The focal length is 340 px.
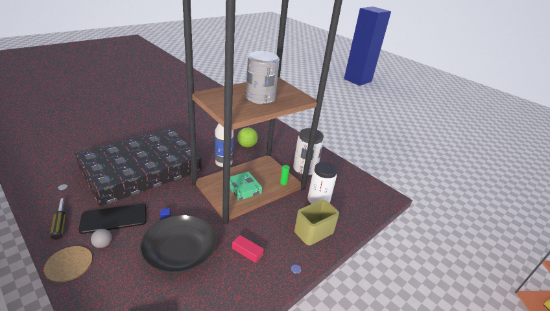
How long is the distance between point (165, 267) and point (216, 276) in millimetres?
115

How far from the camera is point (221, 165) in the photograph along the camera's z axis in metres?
1.083

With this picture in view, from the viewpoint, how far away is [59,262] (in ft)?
2.430

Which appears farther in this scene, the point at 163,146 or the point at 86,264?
the point at 163,146

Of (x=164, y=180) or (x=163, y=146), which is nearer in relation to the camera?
(x=164, y=180)

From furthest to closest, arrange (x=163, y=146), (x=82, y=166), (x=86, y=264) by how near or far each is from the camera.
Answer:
(x=163, y=146), (x=82, y=166), (x=86, y=264)

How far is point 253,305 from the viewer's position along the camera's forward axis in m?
0.707

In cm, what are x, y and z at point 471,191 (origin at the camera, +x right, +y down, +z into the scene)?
(140.3, 25.7, 242.3)

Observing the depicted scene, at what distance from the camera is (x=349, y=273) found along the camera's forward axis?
1.741m

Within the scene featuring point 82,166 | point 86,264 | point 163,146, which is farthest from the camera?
point 163,146

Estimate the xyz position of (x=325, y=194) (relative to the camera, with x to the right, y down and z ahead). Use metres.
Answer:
(0.142, 0.109, 0.942)

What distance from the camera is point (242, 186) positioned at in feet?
3.134

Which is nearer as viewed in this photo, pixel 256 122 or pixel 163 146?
pixel 256 122

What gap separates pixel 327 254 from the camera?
83.7 cm

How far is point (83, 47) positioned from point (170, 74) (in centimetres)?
58.8

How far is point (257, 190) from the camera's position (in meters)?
0.961

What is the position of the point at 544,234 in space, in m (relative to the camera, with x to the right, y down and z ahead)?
(1.694, 0.495, 2.129)

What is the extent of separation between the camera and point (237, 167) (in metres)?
1.067

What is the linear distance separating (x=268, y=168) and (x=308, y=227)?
30.2 centimetres

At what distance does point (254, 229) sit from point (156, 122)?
0.634 meters

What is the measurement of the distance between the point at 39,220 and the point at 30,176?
0.198 metres

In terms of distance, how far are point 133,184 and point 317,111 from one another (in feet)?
1.753

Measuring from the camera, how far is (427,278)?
176.3 cm
